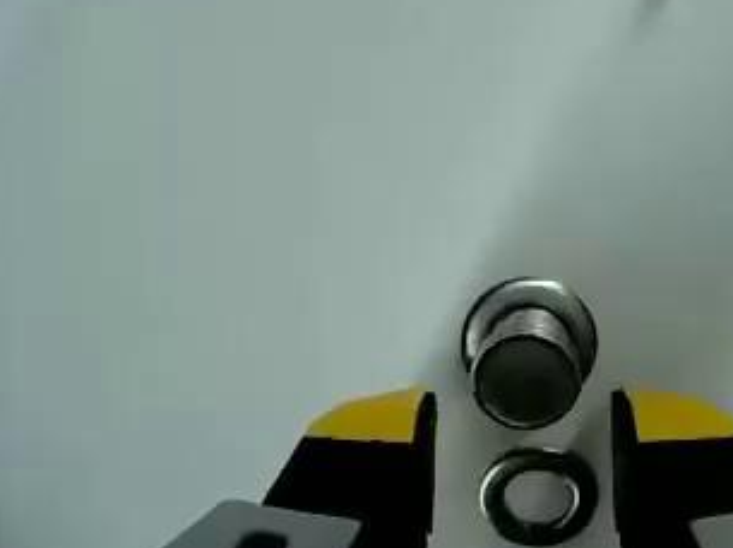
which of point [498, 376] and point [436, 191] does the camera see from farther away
Point [436, 191]
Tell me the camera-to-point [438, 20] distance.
158 mm
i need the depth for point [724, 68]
125 mm
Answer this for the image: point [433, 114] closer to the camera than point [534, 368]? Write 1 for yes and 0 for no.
0
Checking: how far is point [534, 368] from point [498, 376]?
6 mm
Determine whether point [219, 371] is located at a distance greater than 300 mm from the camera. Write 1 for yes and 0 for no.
0
